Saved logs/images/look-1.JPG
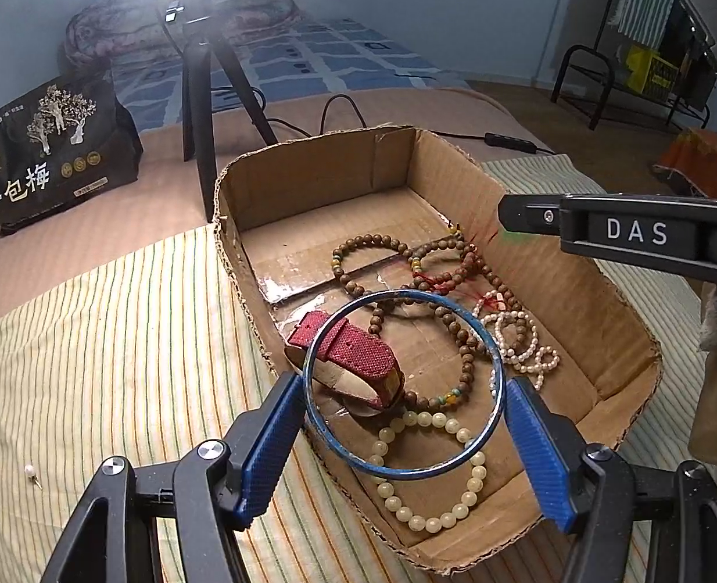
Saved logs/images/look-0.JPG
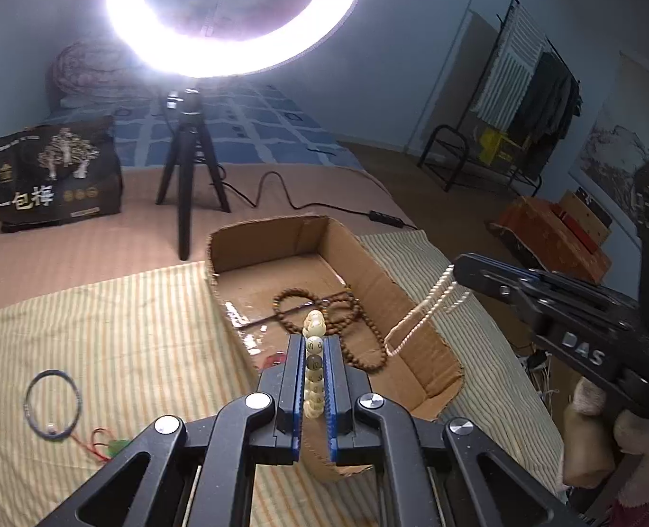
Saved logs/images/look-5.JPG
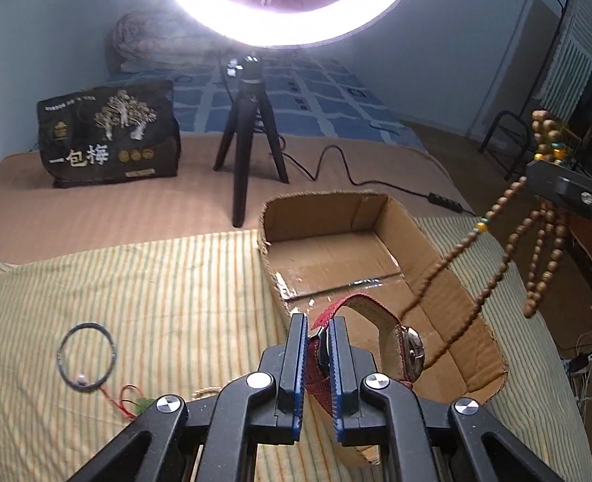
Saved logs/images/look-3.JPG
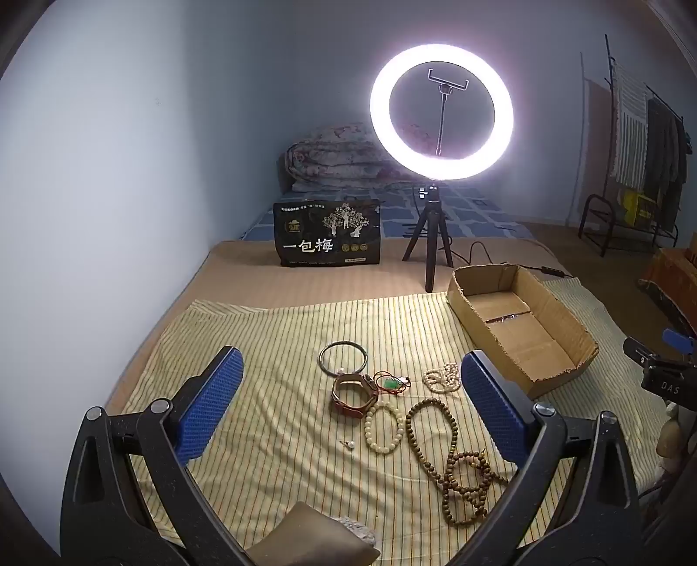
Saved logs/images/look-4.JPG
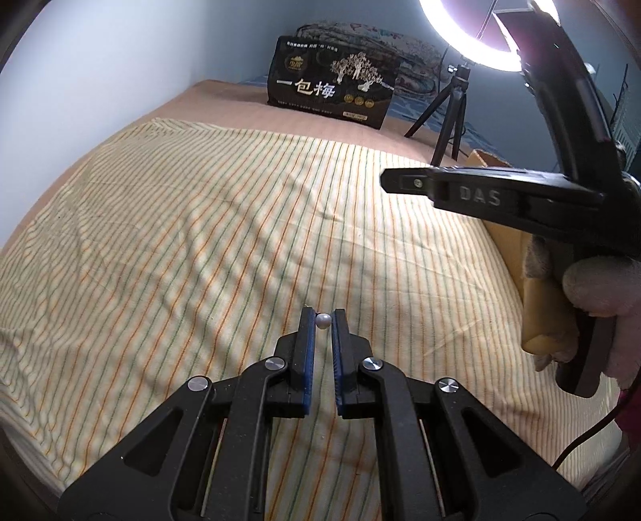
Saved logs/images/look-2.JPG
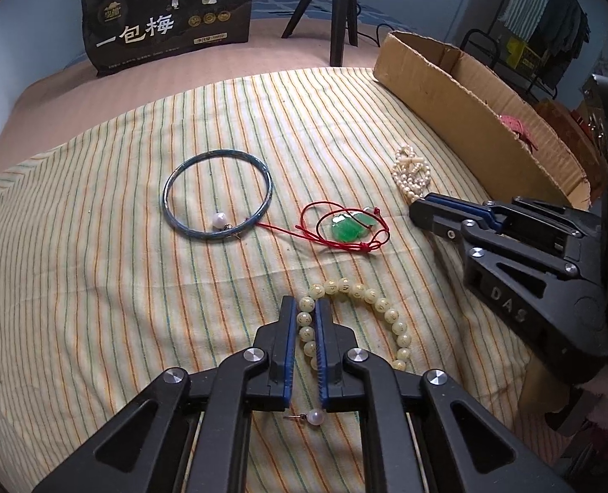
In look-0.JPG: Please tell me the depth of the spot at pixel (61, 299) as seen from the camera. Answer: Depth: 22 centimeters.
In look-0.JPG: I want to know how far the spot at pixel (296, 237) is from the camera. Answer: Depth: 36 centimeters.
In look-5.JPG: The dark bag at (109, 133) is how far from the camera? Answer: Its depth is about 33 centimeters.
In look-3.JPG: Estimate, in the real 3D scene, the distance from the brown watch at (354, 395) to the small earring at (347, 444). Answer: Somewhere around 7 centimeters.
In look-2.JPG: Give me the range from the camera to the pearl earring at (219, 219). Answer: I'd say 14 centimeters.
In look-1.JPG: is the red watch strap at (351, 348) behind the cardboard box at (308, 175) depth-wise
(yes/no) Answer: no
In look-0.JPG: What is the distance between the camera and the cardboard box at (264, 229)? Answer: 33 centimeters.
